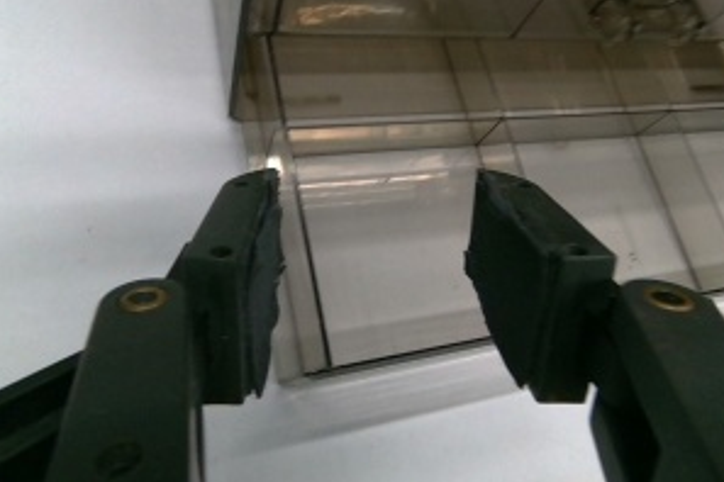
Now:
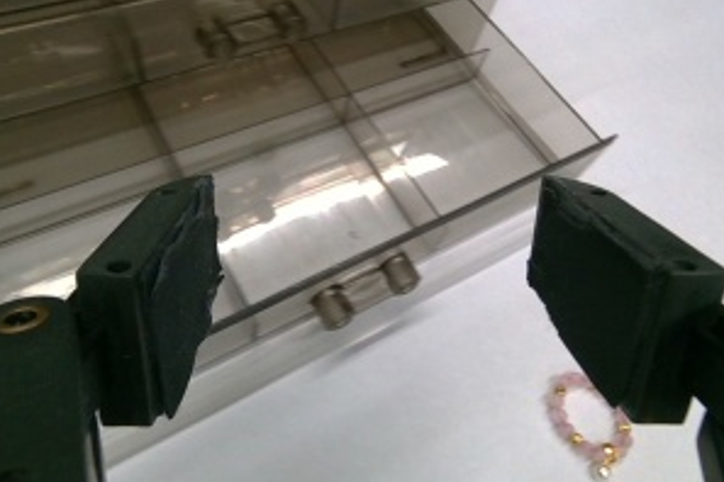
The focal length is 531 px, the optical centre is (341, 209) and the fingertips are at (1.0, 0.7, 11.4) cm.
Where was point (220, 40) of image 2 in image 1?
[623, 21]
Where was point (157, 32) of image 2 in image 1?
out of view
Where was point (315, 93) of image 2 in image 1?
[610, 92]
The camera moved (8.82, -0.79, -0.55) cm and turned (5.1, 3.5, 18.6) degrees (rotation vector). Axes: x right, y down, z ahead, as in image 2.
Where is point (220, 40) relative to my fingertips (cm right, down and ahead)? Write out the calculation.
Match in image 1: (623, 21)
Lens distortion: small
With the camera's turn undone = (623, 21) rotated by (-5.1, -3.5, -18.6) degrees = (513, 6)
Shift in x = 513 - 220 = 293 px
Pixels from centre = 513 - 341 = 172 px
Depth = (focal length * move right - pixels from centre * move ahead) / shift = (531 * 8.82 - 172 * (-0.55)) / 293 = (4683.42 - (-94.6)) / 293 = 4778.02 / 293 = 16.3 cm
Right of the camera = (x - centre x) * depth / focal length = (220 - 341) * 16.3 / 531 = -3.7 cm
Down from the camera = (y - centre y) * depth / focal length = (40 - 209) * 16.3 / 531 = -5.2 cm
Offset = (right, down, depth) - fingertips = (-3.7, -5.2, 16.3) - (1.0, 0.7, 11.4) = (-4.7, -5.9, 4.9) cm
Would closing now pinch that exact spot? no
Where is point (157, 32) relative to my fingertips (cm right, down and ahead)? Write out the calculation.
Match in image 1: out of view, so can't triangulate
Depth ~ 15.8 cm
Right of the camera = (x - centre x) * depth / focal length = (157 - 341) * 15.8 / 531 = -5.5 cm
Down from the camera = (y - centre y) * depth / focal length = (32 - 209) * 15.8 / 531 = -5.3 cm
Offset = (right, down, depth) - fingertips = (-5.5, -5.3, 15.8) - (1.0, 0.7, 11.4) = (-6.5, -6.0, 4.4) cm
Would closing now pinch that exact spot? no
